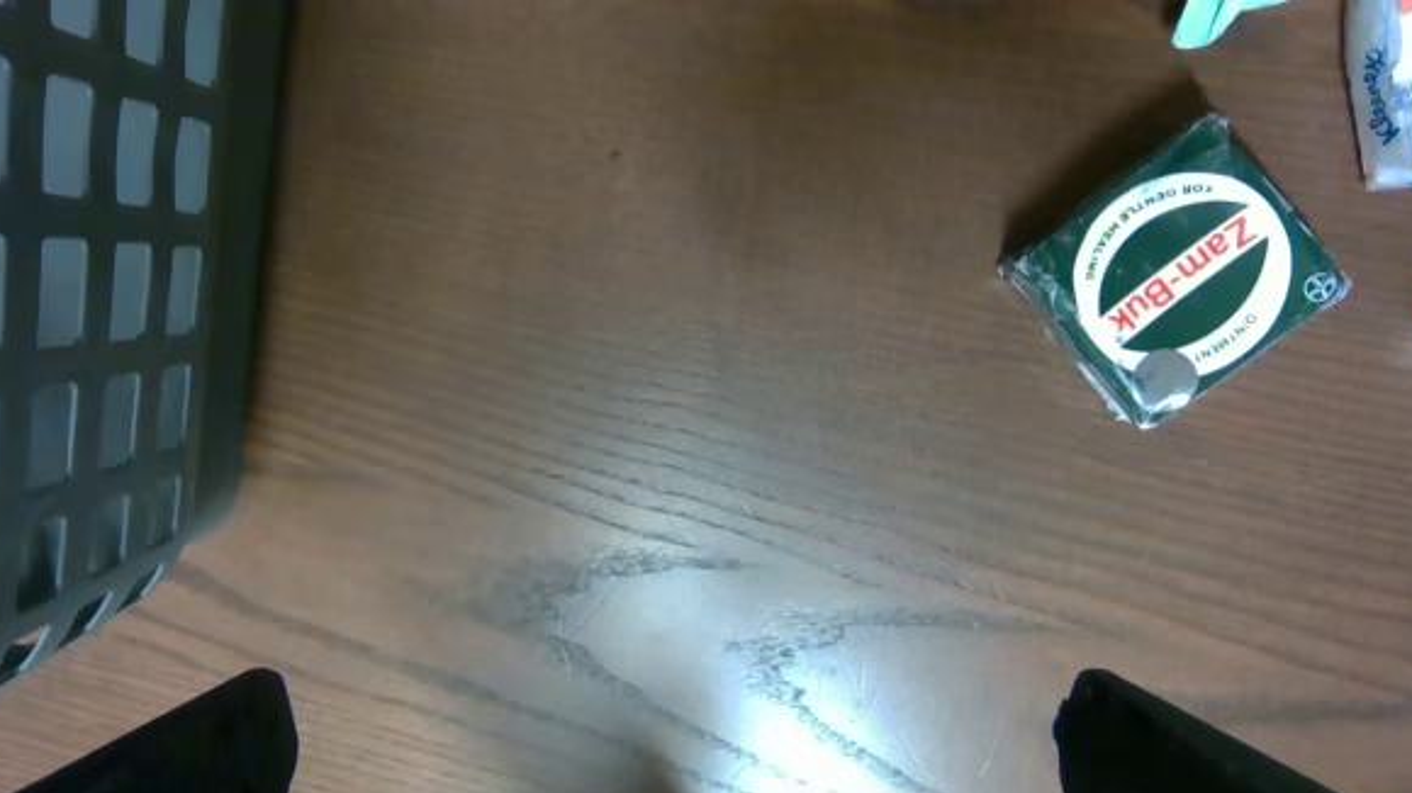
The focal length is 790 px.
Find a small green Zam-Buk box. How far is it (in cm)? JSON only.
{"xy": [1184, 271], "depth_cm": 21.5}
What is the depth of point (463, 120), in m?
0.266
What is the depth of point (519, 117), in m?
0.263
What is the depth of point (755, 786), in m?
0.290
